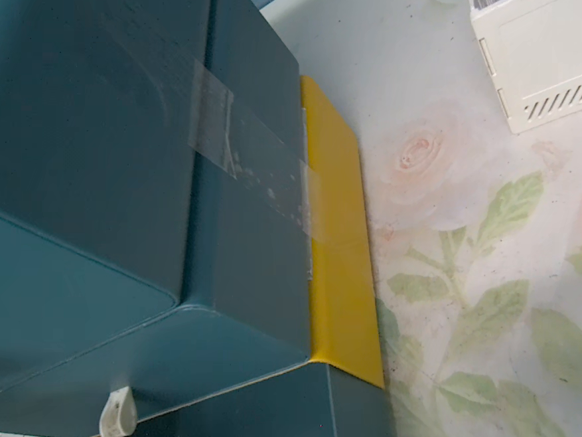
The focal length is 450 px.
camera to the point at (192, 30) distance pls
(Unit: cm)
23.2
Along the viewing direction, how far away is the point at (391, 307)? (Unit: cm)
28.9
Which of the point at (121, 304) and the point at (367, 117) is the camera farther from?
point at (367, 117)
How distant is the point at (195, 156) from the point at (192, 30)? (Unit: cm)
6.3
